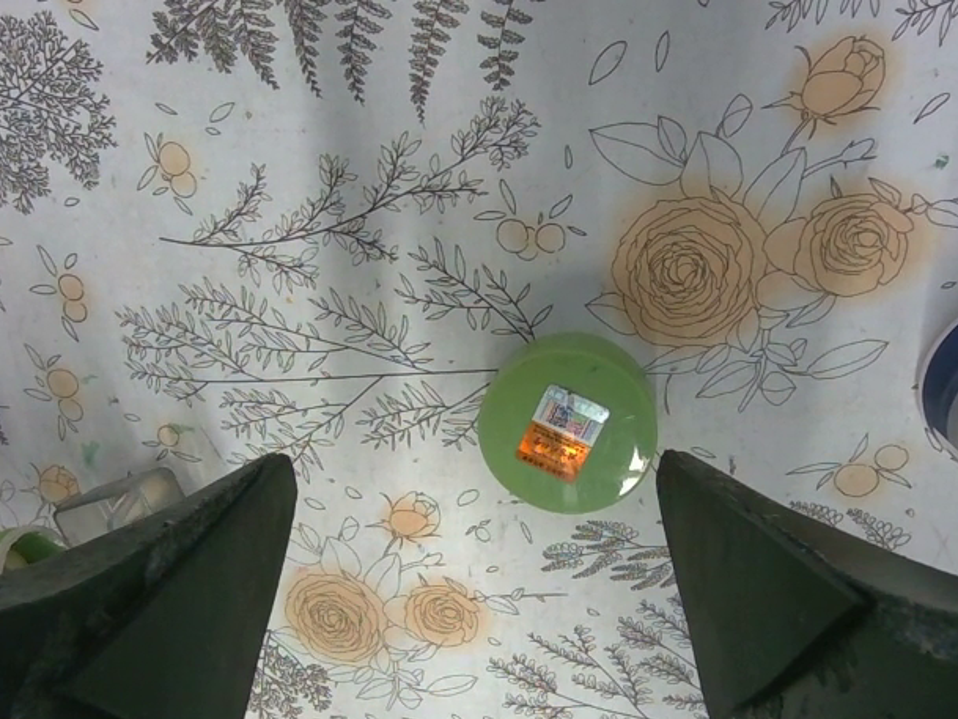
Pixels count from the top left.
the label seen at (567, 424) depth from viewpoint (mm) = 185
the label seen at (567, 424) width (mm) = 18
